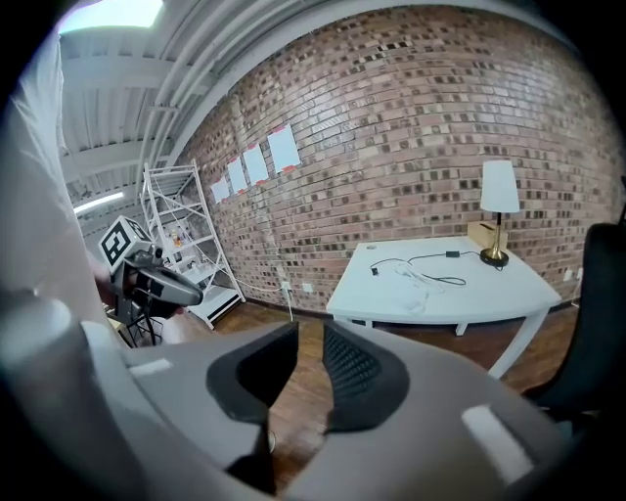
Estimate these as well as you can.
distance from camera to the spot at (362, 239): 0.92 m.
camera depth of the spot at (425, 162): 0.60 m.
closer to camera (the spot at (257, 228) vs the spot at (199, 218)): The spot at (257, 228).
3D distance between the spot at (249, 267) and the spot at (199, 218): 1.12 m.
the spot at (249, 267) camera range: 1.60 m.
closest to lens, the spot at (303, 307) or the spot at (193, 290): The spot at (193, 290).
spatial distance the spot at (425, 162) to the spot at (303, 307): 1.51 m.
